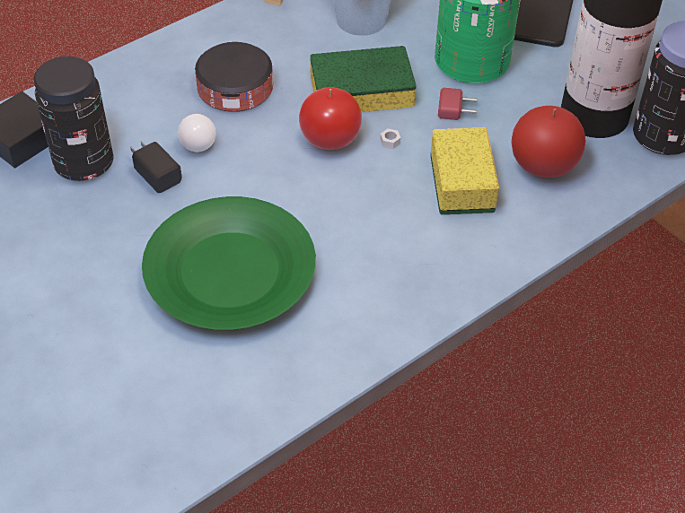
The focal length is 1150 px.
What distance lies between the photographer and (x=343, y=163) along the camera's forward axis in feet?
3.977

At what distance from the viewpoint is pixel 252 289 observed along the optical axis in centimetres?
109.7

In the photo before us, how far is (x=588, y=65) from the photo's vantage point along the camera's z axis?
1.176 m

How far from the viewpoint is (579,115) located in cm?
122.8

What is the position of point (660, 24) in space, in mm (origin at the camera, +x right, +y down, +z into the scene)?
(379, -277, 1367)

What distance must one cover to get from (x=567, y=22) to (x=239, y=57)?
1.297 feet

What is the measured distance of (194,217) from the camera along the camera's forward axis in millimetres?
1142

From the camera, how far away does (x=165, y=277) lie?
1096mm

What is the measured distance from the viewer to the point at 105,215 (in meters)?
1.161

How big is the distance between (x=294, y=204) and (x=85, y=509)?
15.10 inches

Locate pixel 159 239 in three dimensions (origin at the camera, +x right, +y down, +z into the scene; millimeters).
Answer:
(-179, -16, 1120)

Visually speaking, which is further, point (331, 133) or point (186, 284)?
point (331, 133)

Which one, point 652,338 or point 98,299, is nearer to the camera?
point 98,299

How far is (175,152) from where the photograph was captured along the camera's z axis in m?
1.220

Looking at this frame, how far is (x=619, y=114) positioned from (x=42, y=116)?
23.53 inches

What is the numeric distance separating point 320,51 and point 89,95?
12.45 inches

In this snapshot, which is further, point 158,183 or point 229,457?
point 158,183
